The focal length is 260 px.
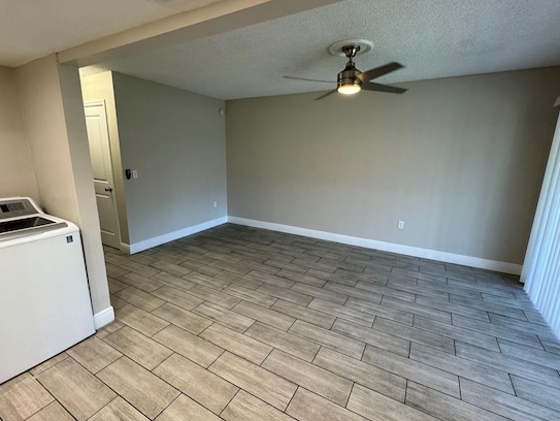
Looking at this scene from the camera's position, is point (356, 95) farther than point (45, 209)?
Yes

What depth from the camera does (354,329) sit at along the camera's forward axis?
232 cm

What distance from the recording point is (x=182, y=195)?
4.42 m

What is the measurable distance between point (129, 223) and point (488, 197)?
481 centimetres

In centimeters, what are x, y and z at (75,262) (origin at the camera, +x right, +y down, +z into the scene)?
(-155, 40, 198)

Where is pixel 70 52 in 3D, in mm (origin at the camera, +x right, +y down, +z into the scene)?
(-1420, -1073, 1759)

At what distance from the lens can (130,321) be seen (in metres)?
2.34

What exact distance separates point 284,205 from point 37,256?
3.59 m

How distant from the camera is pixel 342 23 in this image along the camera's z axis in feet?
6.28

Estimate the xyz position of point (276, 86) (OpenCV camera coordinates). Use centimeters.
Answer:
(-5, -184, 386)

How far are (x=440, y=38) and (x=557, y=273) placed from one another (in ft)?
7.84

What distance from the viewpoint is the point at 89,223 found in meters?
2.10

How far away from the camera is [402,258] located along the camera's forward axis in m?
3.84

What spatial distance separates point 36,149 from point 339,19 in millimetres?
2602

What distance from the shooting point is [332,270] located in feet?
11.3

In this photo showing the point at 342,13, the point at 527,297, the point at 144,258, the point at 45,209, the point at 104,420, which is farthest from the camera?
the point at 144,258

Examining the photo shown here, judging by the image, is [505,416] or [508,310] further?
[508,310]

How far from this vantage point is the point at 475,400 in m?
1.68

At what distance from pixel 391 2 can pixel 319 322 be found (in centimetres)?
247

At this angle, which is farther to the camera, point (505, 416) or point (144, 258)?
point (144, 258)

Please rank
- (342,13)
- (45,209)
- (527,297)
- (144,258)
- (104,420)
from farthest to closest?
1. (144,258)
2. (527,297)
3. (45,209)
4. (342,13)
5. (104,420)

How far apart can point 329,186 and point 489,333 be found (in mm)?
2759

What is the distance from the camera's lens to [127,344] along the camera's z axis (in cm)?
208
